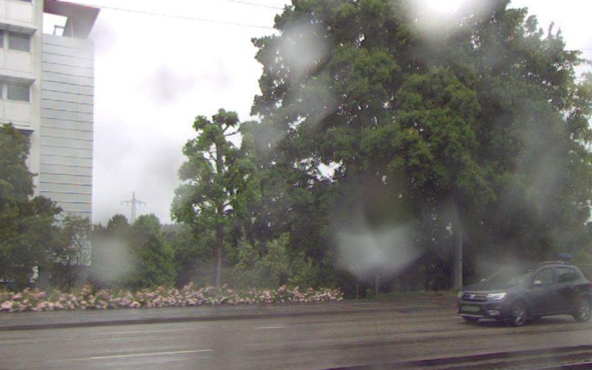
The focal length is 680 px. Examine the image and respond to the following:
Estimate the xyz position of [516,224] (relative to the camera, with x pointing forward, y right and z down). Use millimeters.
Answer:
(32608, 10342, 1829)

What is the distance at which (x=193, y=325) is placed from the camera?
51.0 feet

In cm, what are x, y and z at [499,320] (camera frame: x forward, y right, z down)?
(1669, 495, 317)

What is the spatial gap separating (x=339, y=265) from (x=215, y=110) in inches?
712

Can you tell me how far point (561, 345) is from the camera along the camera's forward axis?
11.9m

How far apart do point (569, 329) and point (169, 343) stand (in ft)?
28.5

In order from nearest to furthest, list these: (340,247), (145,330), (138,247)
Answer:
1. (145,330)
2. (340,247)
3. (138,247)

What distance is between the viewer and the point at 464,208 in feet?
93.4

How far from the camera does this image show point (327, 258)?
3936 cm

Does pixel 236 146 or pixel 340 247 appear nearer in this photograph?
pixel 236 146

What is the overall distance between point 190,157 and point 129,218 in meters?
52.5

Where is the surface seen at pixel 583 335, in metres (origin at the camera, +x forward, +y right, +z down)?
(12.63, 5.28, 2.68)

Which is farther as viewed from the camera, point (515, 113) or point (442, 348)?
point (515, 113)

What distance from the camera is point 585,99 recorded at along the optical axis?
38495 millimetres

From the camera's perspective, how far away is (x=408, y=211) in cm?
2684

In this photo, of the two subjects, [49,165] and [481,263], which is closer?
[481,263]

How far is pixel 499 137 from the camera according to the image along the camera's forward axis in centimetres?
2910

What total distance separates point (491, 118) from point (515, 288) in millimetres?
17184

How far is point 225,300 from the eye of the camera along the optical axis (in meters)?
23.2

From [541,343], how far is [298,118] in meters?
18.9

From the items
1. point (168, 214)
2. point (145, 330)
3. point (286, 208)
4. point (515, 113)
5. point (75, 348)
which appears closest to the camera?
point (75, 348)

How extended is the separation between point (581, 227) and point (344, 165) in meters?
20.6

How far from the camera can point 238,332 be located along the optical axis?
46.2 ft
